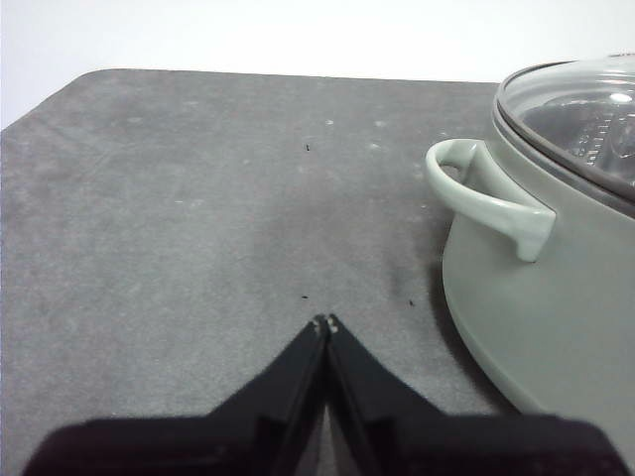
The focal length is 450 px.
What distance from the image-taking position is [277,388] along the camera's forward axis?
8.8 cm

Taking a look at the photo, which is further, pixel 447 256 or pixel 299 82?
pixel 299 82

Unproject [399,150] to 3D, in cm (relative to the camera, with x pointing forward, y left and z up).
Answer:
(51.0, -8.4, 10.0)

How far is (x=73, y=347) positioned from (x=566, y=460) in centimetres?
27.7

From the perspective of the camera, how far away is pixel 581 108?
291 millimetres

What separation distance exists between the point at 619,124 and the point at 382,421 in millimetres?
315

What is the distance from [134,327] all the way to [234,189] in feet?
0.58

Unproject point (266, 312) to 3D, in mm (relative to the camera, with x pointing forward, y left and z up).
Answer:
(294, 38, -49)

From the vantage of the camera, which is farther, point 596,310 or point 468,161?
point 468,161

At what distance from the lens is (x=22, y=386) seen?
9.52 inches

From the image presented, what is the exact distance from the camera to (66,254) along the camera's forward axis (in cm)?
33.4

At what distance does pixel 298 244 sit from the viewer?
35.5cm

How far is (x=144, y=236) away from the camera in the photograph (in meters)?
0.35

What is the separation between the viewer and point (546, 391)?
0.20 metres

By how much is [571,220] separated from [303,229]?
229 mm

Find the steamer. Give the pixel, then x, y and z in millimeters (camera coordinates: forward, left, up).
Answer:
(536, 317), at (196, -92, -34)

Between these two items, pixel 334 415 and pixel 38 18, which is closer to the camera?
pixel 334 415

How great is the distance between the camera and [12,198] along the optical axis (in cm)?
39.3
